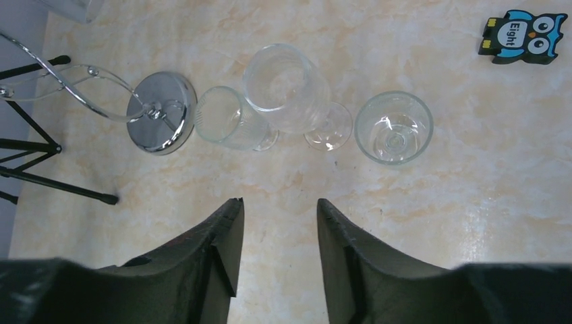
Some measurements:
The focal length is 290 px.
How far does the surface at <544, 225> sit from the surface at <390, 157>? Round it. 17cm.
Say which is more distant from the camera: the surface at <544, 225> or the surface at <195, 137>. The surface at <195, 137>.
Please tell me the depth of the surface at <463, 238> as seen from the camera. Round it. 33cm.
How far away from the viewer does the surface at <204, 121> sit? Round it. 34cm.
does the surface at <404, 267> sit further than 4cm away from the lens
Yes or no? Yes.
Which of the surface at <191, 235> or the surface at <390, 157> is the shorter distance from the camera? The surface at <191, 235>.
